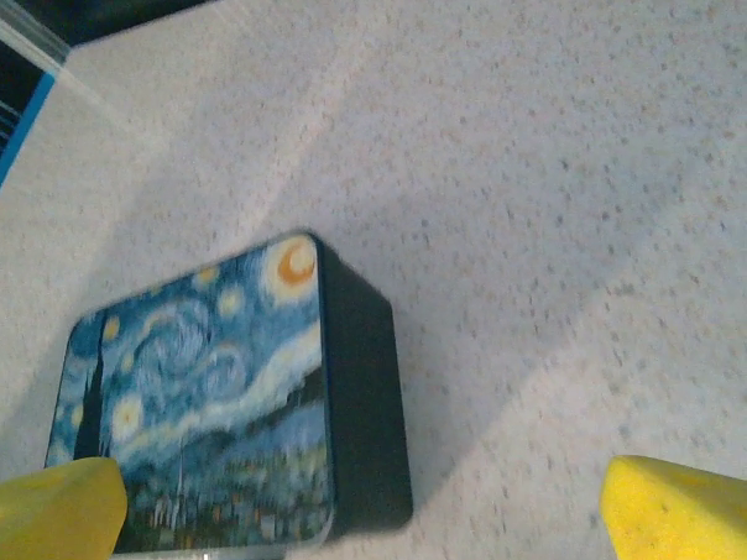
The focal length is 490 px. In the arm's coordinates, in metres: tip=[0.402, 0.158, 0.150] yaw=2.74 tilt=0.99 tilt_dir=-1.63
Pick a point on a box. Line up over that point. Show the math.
Box: at (236, 386)
Where the gripper would land: (512, 506)
Gap right in the image ≈ -0.091 m
Gap up in the image ≈ 0.046 m
Image right, in the arm's axes = (cos(yaw), sin(yaw)) = (cos(2.74), sin(2.74)) = (-0.920, 0.391)
Image up, in the arm's axes = (-sin(yaw), cos(yaw)) = (-0.391, -0.920)
Move = gap right * image right + gap up * image up = -0.091 * (-0.920, 0.391) + 0.046 * (-0.391, -0.920) = (0.066, -0.078) m
Target = tip + move = (0.402, 0.158) + (0.066, -0.078) = (0.468, 0.080) m
Length of the move = sqrt(0.066^2 + (-0.078)^2) = 0.102 m
Lined up before moving (within 0.02 m)? 0.102 >= 0.02, so no
